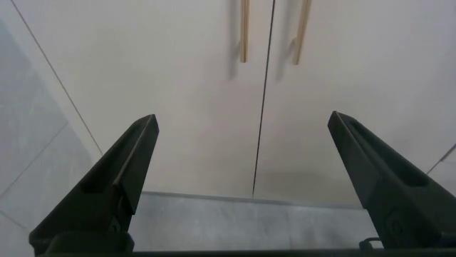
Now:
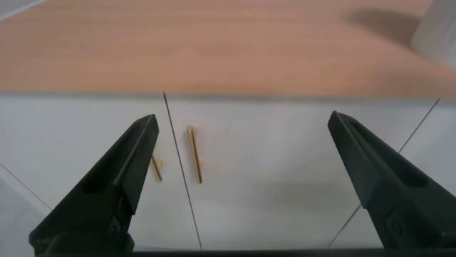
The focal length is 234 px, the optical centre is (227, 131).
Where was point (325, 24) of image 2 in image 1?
out of view
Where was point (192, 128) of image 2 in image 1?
out of view
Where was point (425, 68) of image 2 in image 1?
out of view
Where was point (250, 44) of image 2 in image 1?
out of view
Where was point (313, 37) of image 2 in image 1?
out of view
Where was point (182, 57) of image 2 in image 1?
out of view
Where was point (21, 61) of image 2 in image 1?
out of view
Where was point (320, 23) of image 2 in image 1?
out of view
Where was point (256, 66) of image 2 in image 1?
out of view
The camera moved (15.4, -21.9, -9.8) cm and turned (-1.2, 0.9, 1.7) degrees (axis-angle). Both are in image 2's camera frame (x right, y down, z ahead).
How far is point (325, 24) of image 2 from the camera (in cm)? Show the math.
In image 1: out of view, so can't triangulate
Depth ≈ 49.3 cm
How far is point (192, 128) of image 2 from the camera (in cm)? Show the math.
In image 1: out of view, so can't triangulate
Depth ≈ 37.1 cm
